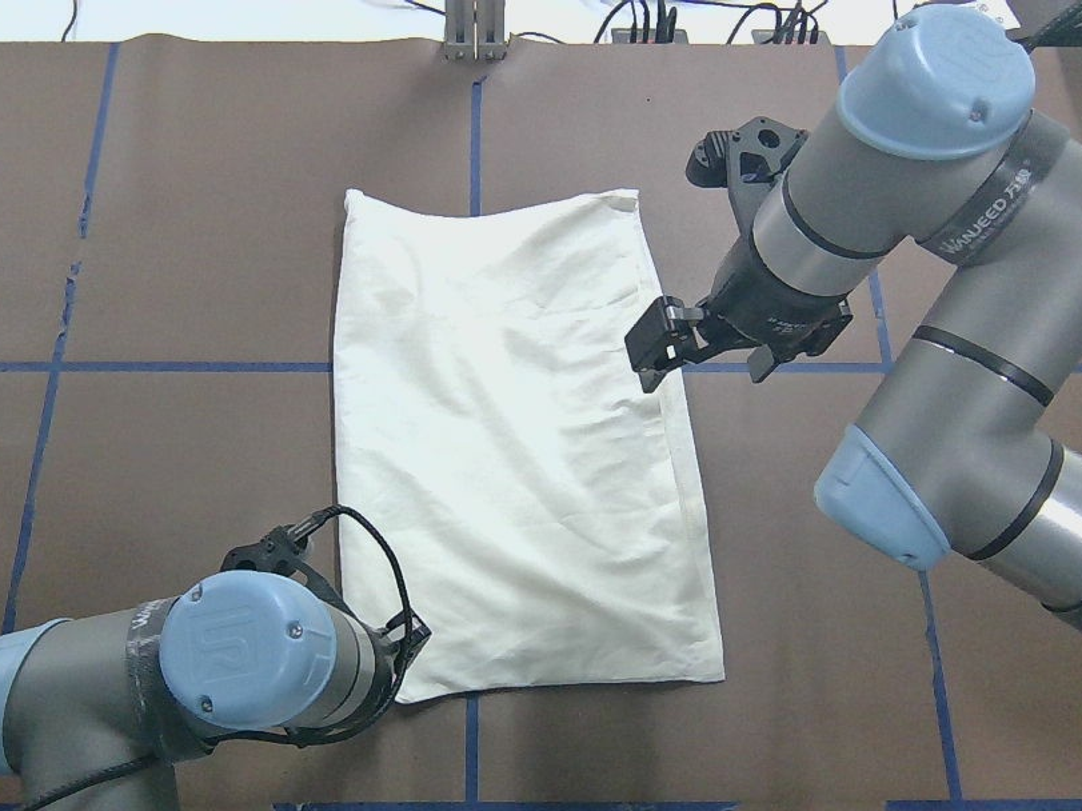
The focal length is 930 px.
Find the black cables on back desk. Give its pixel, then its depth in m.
(645, 16), 1.138 m
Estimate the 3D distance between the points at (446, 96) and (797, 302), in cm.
59.5
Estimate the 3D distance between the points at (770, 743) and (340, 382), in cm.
49.6
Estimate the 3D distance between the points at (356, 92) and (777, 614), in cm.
70.3
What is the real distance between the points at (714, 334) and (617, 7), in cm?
71.6
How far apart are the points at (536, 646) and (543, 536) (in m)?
0.101
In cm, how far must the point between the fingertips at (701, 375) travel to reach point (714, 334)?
9.2
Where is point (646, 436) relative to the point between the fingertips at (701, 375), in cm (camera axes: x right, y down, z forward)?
-2.0, 4.1, 14.2
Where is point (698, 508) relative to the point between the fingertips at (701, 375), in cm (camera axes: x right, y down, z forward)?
2.3, 10.7, 11.7
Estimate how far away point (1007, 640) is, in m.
0.810
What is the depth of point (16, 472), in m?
0.855
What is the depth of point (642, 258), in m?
0.935
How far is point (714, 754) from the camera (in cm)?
77.2
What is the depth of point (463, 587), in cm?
80.2
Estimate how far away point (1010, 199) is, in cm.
44.2
